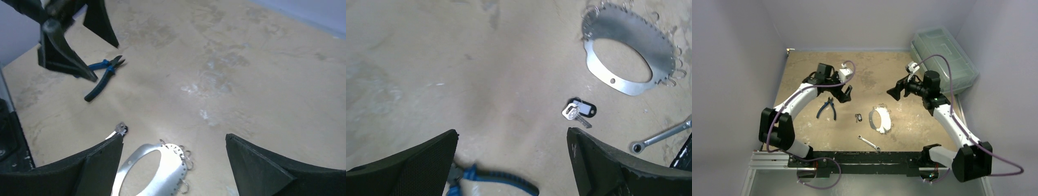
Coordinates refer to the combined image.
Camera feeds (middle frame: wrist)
Operator: the depth at the dark tag at 587,109?
1. 17.8cm
2. 11.3cm
3. 43.8cm
4. 27.9cm
Robot: 4. 27.9cm
Operator: Guess how far the spot at pixel 640,47 is from the lens.
1. 28.9cm
2. 47.8cm
Robot: 1. 28.9cm
Operator: Measure the dark tag at 587,109 to the spot at pixel 482,148, straight line.
1. 74.1cm
2. 16.6cm
3. 35.1cm
Robot: 2. 16.6cm
Operator: How far is the spot at pixel 576,11 from where the picture was taken?
1. 12.5cm
2. 5.7cm
3. 2.6cm
4. 27.5cm
Robot: 4. 27.5cm
Operator: Tell me the distance between the camera and the spot at pixel 482,148.
1. 45.1cm
2. 26.4cm
Robot: 2. 26.4cm
